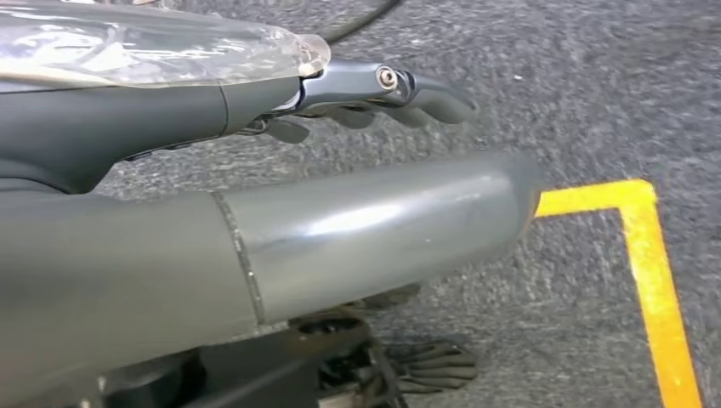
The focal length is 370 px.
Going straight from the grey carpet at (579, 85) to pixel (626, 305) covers 223 millimeters.
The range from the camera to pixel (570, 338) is 367 millimeters.
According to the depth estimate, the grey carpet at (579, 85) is 363 millimeters from the camera.
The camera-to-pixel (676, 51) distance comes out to 345 millimeters.
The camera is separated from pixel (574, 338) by 366 millimeters.
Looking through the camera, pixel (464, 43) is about 392 millimeters away.
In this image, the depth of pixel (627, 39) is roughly 352 millimeters.
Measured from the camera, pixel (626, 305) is 358 millimeters away.
